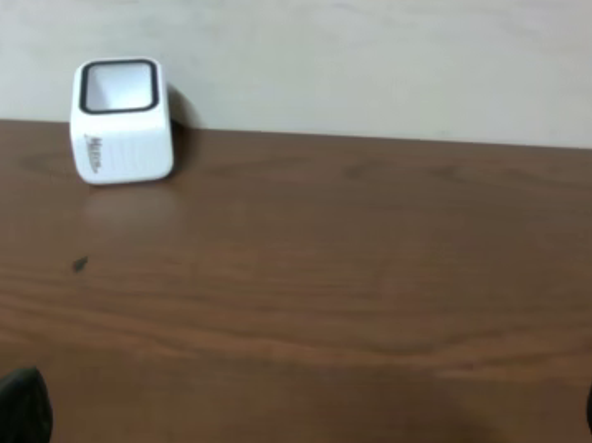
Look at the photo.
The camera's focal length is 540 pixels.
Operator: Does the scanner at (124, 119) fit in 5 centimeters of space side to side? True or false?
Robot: False
